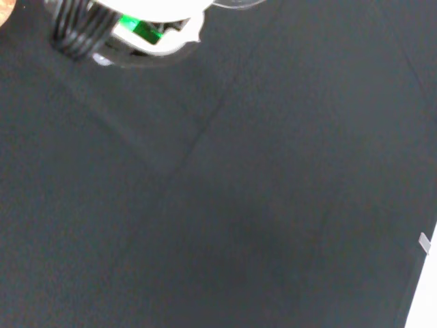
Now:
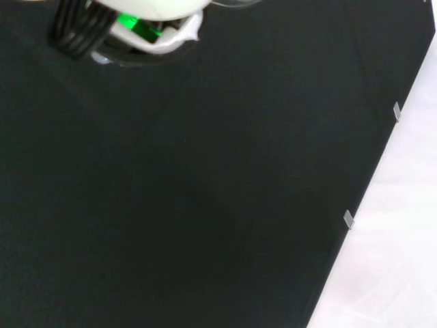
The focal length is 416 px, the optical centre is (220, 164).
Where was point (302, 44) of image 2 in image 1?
[343, 57]
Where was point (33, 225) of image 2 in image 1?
[75, 261]
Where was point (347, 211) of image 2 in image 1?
[423, 234]
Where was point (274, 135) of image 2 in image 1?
[326, 154]
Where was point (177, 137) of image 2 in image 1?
[219, 162]
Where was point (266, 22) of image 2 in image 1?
[301, 37]
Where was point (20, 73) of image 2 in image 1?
[52, 106]
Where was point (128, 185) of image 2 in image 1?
[172, 214]
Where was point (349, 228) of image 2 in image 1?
[427, 253]
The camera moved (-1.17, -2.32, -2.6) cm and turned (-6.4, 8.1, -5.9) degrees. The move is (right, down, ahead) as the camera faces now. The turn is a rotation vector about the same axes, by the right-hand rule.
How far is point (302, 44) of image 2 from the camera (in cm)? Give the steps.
Match in image 1: (343, 57)
Lens distortion: small
Without the rotation = (343, 57) rotated by (6.4, -8.1, 5.9) degrees = (297, 21)
Parallax in y = 21 − 44 = -23 px
Pixels from centre = 21 − 164 = -143 px
Depth = (focal length × move down − pixels from centre × move ahead) ÷ parallax = (416 × (-2.32) − (-143) × (-2.6)) ÷ (-23) = (-965.12 − 371.8) ÷ (-23) = -1336.92 ÷ (-23) = 58.1 cm
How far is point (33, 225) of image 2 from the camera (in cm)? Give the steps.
Match in image 1: (75, 261)
Lens distortion: small
Without the rotation = (75, 261) rotated by (6.4, -8.1, 5.9) degrees = (1, 199)
Parallax in x = 1 − 33 = -32 px
Pixels from centre = 1 − 220 = -219 px
Depth = (focal length × move right − pixels from centre × move ahead) ÷ parallax = (416 × (-1.17) − (-219) × (-2.6)) ÷ (-32) = (-486.72 − 569.4) ÷ (-32) = -1056.12 ÷ (-32) = 33.0 cm
